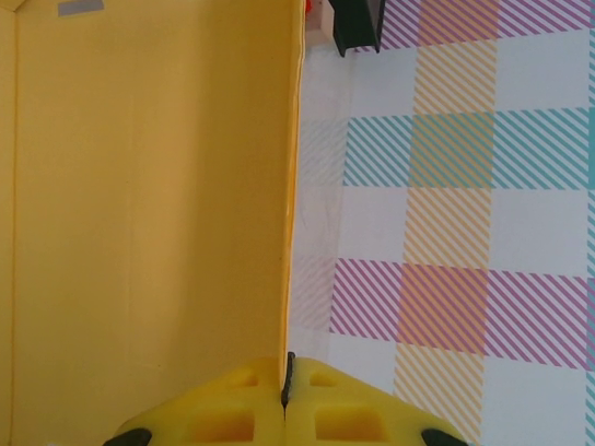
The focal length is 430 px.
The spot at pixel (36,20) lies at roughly 13 centimetres from the camera.
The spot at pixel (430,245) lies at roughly 48 centimetres from the camera.
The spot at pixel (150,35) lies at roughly 12 centimetres from the camera.
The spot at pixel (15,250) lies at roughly 14 centimetres from the camera.
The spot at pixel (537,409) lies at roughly 42 centimetres from the camera.
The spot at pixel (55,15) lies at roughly 13 centimetres from the camera.
